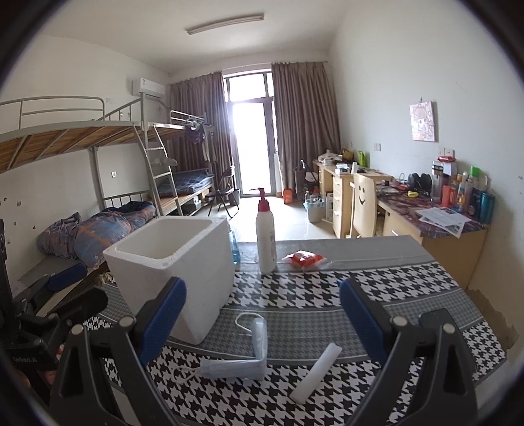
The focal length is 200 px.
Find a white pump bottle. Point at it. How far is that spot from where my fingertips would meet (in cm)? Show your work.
Where the fingertips would meet: at (264, 278), depth ≈ 12.9 cm
White pump bottle: at (266, 235), depth ≈ 42.9 cm
Forward = object depth − fingertip depth = 42.9 − 12.9 = 30.0 cm
Right of the fingertips ≈ 0.7 cm
Down from the fingertips ≈ -1.0 cm
Distance = √(forward² + right² + down²) = √(30.0² + 0.7² + (-1.0)²) = 30.0 cm
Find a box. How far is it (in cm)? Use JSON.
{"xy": [170, 268], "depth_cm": 22.1}
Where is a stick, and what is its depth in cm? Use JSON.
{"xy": [315, 372], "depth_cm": 21.0}
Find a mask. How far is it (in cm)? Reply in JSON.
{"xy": [258, 368], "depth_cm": 20.4}
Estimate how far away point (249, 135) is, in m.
3.713
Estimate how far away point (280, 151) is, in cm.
361.7
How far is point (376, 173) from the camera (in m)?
1.818
